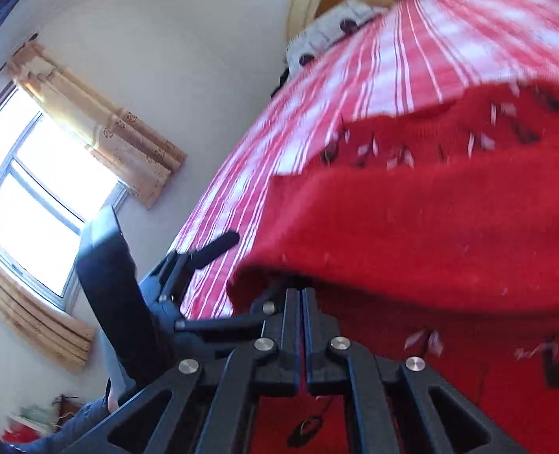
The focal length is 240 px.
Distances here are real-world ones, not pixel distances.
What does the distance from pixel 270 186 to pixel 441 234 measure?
0.20 meters

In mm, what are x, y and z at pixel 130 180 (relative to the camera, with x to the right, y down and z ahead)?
(-894, -279, 1229)

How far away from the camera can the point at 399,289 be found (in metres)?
0.12

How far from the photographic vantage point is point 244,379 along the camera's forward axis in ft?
0.20

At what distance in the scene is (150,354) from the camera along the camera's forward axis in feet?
0.33

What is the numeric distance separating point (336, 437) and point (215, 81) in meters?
2.09

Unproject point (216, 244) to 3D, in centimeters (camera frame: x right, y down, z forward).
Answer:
(-5.9, 1.6, 22.3)

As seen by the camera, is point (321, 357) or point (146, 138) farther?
point (146, 138)

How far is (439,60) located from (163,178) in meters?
1.38

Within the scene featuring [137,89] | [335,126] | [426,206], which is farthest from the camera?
[137,89]

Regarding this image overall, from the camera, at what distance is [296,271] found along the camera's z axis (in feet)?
0.51

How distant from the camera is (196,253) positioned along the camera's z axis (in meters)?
0.21

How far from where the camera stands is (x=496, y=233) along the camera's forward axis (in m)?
0.09

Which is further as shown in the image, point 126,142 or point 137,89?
point 137,89

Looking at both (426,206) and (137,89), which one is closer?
(426,206)

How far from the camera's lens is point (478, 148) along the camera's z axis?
0.419ft

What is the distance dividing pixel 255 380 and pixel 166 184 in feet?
5.08

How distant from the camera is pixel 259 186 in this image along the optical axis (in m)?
0.41

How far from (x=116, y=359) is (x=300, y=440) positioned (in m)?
0.12

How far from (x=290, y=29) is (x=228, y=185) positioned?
1.41 meters

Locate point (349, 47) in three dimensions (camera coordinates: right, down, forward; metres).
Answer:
(0.228, -0.621, 0.641)

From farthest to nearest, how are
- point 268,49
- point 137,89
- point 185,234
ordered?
point 268,49
point 137,89
point 185,234

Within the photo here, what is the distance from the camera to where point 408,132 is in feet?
0.60
